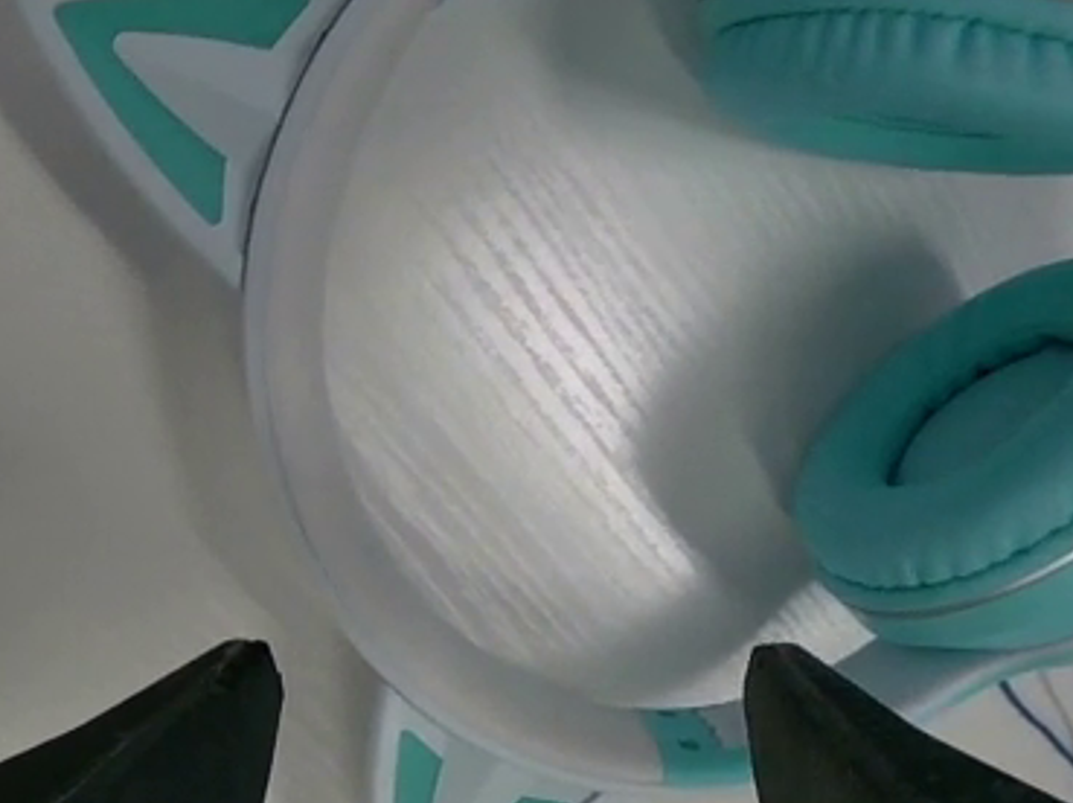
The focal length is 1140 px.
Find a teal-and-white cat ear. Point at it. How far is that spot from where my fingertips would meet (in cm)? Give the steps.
Where the fingertips would meet: pixel (504, 661), depth ≈ 14.9 cm
Teal-and-white cat ear: pixel (181, 56), depth ≈ 16.3 cm
Ahead = object depth - fingertip depth = 16.3 - 14.9 = 1.4 cm
Right of the fingertips ≈ -4.7 cm
Down from the fingertips ≈ -8.5 cm
Total distance = √(ahead² + right² + down²) = √(1.4² + (-4.7)² + (-8.5)²) = 9.8 cm
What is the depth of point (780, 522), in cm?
25.6
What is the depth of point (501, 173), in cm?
21.5
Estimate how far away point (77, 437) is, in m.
0.197
